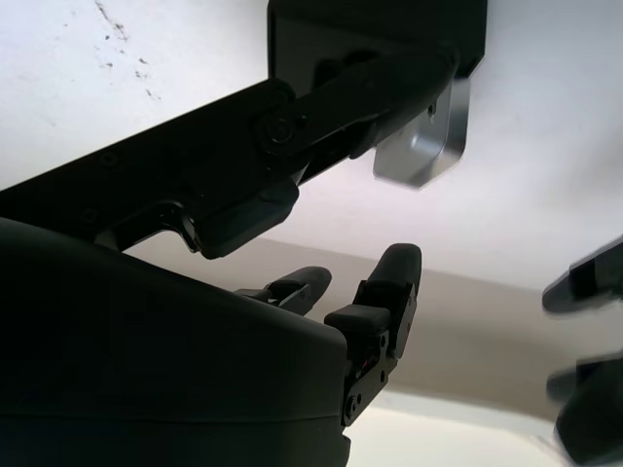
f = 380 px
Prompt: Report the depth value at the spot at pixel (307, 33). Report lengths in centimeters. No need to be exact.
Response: I'd say 15 centimeters.

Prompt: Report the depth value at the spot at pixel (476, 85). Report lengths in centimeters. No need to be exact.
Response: I'd say 20 centimeters.

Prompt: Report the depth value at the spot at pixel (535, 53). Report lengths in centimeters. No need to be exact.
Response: I'd say 18 centimeters.

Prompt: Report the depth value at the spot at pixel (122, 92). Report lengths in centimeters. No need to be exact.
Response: I'd say 28 centimeters.

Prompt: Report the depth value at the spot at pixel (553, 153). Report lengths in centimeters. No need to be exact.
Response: I'd say 25 centimeters.

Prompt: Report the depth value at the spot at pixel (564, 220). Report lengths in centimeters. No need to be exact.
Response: I'd say 34 centimeters.

